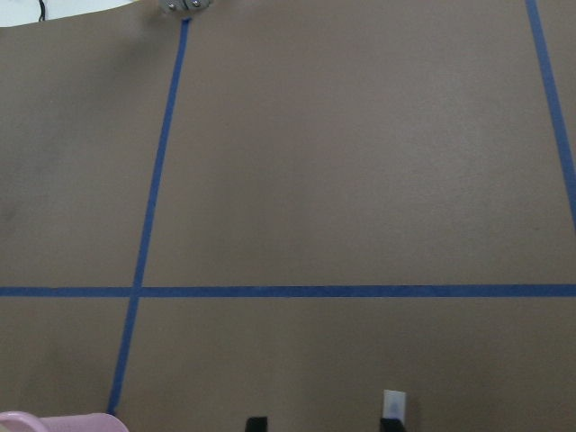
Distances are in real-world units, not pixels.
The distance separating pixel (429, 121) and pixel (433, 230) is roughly 11.1 cm.
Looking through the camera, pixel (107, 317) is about 39.0 cm away.
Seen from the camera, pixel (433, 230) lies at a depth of 36.3 cm.
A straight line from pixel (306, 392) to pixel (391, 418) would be 6.7 cm long.
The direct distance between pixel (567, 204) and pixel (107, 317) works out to 42.1 cm.
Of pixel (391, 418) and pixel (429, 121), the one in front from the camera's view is pixel (391, 418).
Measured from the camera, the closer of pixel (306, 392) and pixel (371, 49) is pixel (306, 392).
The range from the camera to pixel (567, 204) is 35.0 cm.
